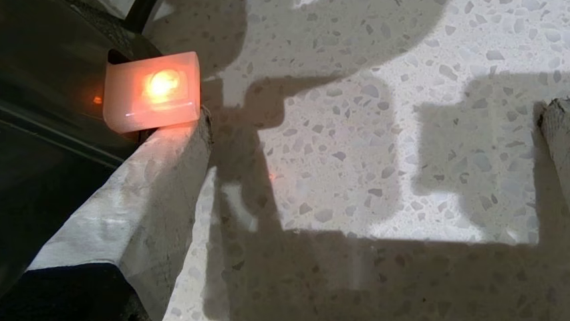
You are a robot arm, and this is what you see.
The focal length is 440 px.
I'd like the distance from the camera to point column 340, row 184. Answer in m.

0.135 metres

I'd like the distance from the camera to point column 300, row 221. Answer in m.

0.135 metres

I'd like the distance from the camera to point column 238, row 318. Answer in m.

0.133 metres

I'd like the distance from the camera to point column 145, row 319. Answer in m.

0.085 metres

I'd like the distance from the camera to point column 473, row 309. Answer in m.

0.113 metres

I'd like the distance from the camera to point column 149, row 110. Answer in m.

0.109 metres

